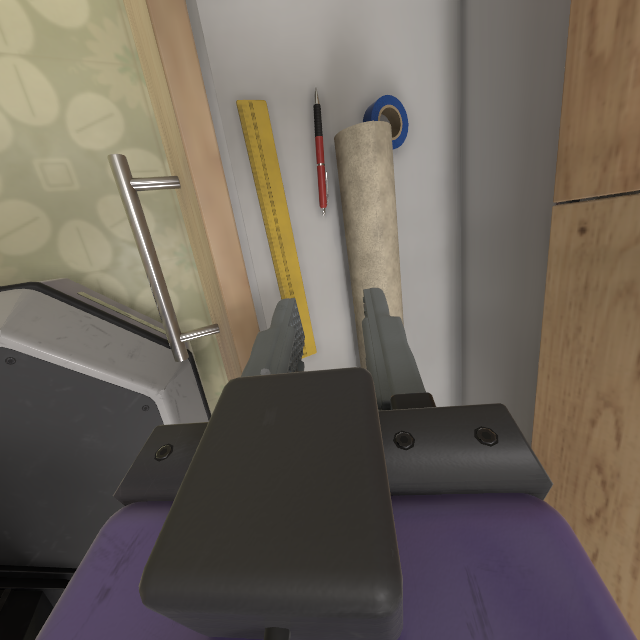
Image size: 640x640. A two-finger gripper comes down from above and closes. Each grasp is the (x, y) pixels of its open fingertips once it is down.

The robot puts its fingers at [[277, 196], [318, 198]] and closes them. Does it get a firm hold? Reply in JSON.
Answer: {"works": false, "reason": "finger_hits_object"}

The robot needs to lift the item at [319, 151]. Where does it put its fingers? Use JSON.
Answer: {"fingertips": [[307, 153], [329, 156]]}

